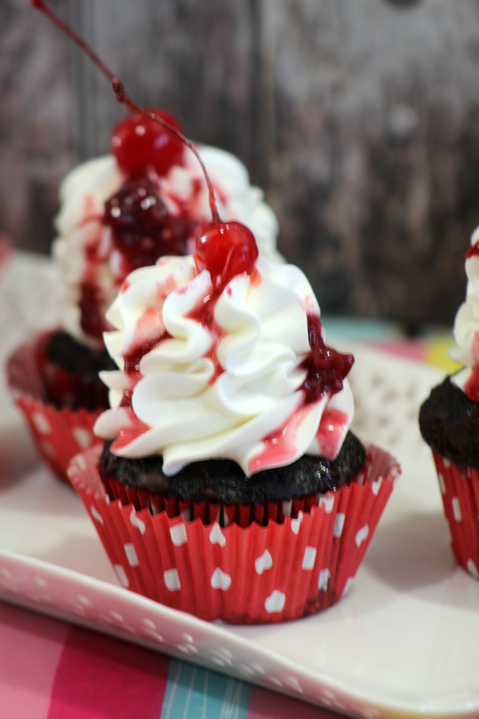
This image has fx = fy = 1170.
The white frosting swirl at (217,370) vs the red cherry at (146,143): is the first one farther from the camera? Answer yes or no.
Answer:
no
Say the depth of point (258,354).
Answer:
255 millimetres
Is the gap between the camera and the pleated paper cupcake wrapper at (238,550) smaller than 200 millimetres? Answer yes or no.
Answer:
no
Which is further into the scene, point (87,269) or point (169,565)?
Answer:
point (87,269)
